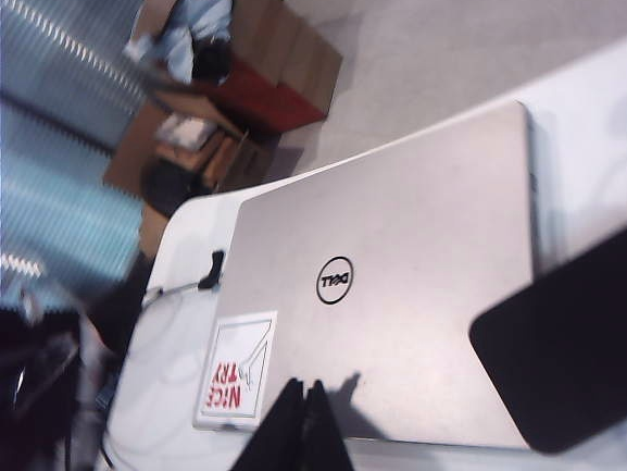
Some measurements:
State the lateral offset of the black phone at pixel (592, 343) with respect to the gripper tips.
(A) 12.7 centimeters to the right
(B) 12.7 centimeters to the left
A
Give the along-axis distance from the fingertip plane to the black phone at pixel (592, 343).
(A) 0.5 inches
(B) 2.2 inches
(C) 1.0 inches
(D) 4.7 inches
D
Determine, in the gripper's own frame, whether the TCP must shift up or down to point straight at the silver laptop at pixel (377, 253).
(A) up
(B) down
B
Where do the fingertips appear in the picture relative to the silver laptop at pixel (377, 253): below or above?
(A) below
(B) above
A
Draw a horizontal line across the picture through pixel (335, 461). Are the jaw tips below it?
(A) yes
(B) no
B
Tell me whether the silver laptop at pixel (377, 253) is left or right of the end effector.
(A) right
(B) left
A
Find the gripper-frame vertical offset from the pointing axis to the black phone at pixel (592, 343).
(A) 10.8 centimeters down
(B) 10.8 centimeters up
A
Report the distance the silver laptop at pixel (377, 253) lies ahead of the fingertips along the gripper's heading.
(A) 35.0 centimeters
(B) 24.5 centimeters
B
